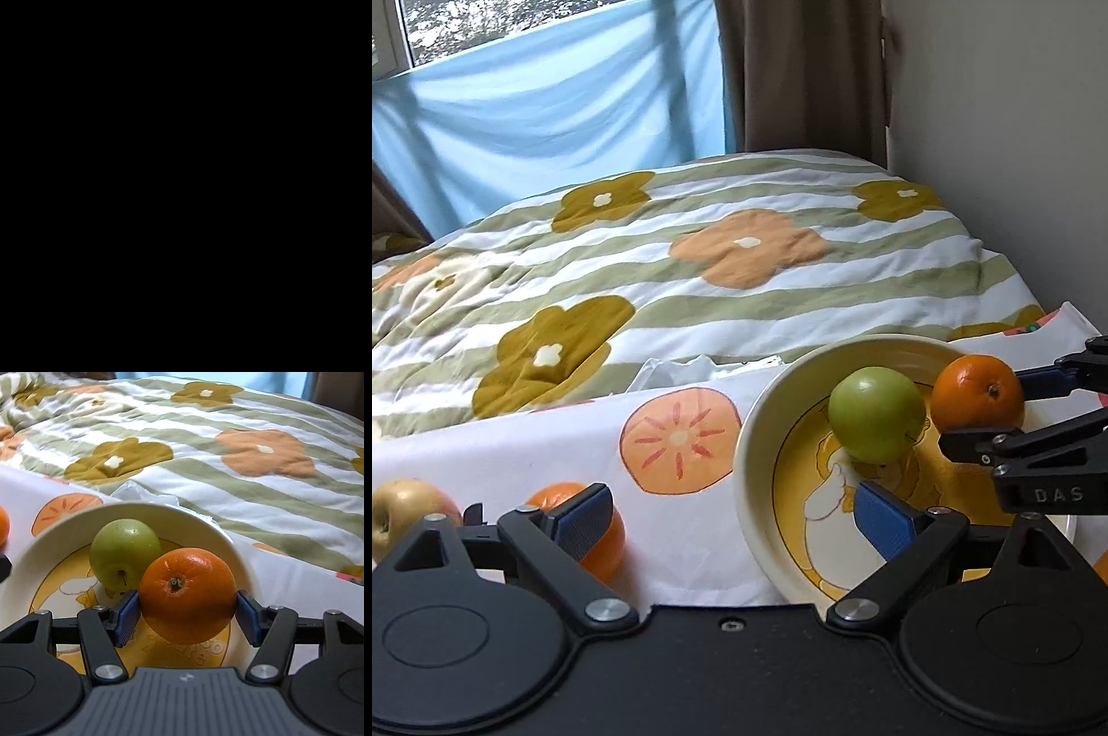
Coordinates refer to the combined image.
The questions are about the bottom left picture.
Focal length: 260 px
### camera distance: pixel 54,616 less than pixel 170,538?
yes

### Depth to the green apple at 125,559, please. (Unit: cm)
Approximately 17.7 cm.

### Is pixel 275,630 farther from the camera than pixel 18,604?
no

### Pixel 188,489 vs pixel 178,568, which is nearer the lens?
I'd say pixel 178,568.

### Work out how far pixel 182,468 is from the camera's viewpoint. (Unit: cm)
Depth: 60.8 cm.

### Now find how far the green apple at 125,559 is from pixel 170,538. (Unit: cm)
Approximately 6.3 cm.

### How far off is pixel 188,489 from pixel 18,604 (cm)?
I'd say 44.3 cm.

